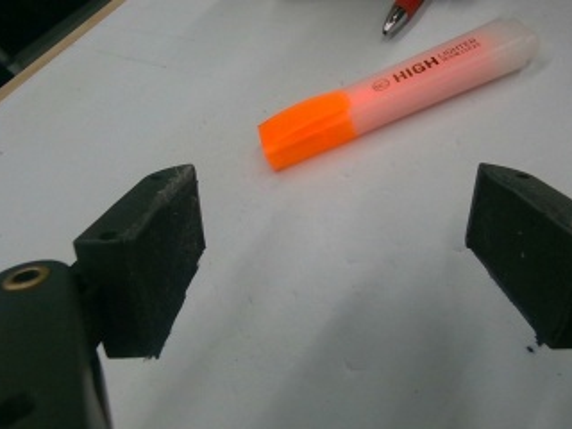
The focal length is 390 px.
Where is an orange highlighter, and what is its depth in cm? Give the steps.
Position in the image: (397, 88)
Edges: (263, 148), (531, 34)
Span in the image = sqrt((531 - 263)**2 + (148 - 34)**2) = 291 px
True span ~ 11.9 cm
Distance from the camera = focal length * true span / span in the image = 390 * 11.9 / 291 = 15.9 cm
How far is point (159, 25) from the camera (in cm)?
31.1
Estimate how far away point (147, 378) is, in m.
0.136
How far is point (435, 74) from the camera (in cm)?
15.9
